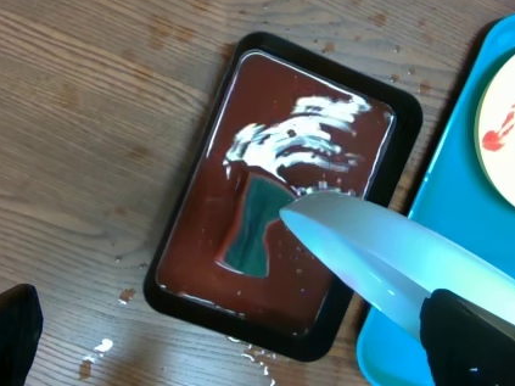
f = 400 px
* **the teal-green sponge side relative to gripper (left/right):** right
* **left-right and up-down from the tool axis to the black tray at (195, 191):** left 37 mm; down 120 mm
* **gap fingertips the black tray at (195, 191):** 296 mm
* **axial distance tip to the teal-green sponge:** 258 mm
